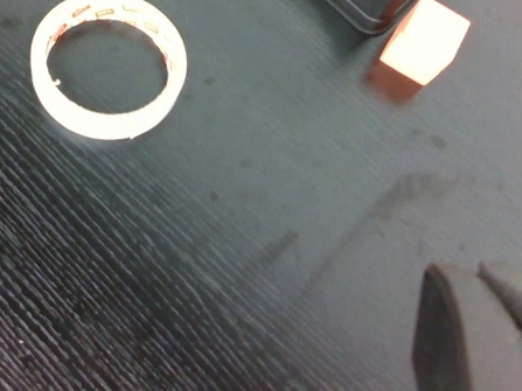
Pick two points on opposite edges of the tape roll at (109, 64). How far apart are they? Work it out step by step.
Real size ≈ 9.4 cm
Edges: (32, 65), (186, 65)
Size in pixels = 186 - 32 = 154 px
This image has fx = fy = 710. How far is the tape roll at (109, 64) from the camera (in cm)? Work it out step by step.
Distance = focal length * real size / size in pixels = 710 * 9.4 / 154 = 43.3 cm
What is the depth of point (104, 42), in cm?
45.2
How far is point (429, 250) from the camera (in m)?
0.44
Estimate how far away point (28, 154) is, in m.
0.41
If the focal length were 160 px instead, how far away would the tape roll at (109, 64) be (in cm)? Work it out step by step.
Distance = focal length * real size / size in pixels = 160 * 9.4 / 154 = 9.8 cm
